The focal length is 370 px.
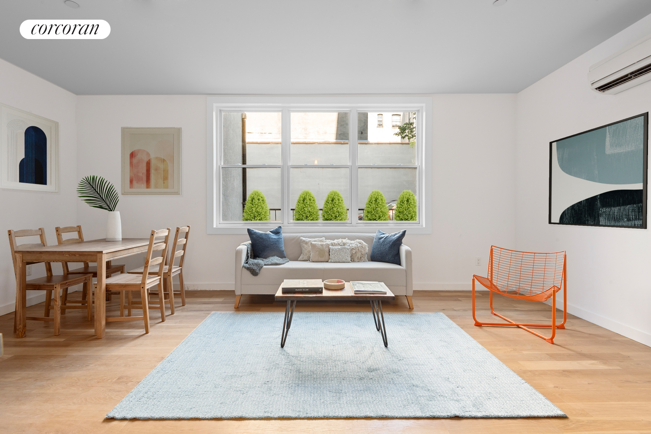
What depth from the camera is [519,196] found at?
16.1 feet

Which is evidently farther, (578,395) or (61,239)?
(61,239)

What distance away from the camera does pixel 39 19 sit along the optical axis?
121 inches

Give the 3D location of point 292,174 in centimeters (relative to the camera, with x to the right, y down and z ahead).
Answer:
(-47, -60, 523)

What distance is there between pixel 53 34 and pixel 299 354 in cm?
342

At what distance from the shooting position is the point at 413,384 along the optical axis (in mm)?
2281

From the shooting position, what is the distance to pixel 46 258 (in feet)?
10.1

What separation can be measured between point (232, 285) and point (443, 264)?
2877 millimetres

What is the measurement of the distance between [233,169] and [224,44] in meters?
2.05

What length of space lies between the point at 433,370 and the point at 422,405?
477 millimetres

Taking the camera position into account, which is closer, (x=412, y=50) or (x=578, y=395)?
(x=578, y=395)

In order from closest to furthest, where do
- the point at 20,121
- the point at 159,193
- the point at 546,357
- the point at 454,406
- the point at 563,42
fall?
the point at 454,406 < the point at 546,357 < the point at 563,42 < the point at 20,121 < the point at 159,193

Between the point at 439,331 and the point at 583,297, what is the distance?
169 centimetres

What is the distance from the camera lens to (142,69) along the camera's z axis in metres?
4.07

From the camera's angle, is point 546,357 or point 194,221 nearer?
point 546,357

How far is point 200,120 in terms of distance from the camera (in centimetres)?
502

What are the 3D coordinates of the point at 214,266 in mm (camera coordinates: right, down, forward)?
(-1504, 671, 5031)

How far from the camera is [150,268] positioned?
3.93 m

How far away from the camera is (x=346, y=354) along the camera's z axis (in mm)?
2750

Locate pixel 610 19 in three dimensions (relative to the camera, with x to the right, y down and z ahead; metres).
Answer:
(2.33, -1.61, 3.02)

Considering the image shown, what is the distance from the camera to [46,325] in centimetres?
346

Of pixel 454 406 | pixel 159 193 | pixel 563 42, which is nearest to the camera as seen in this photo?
pixel 454 406

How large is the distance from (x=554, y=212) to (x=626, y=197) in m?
0.96
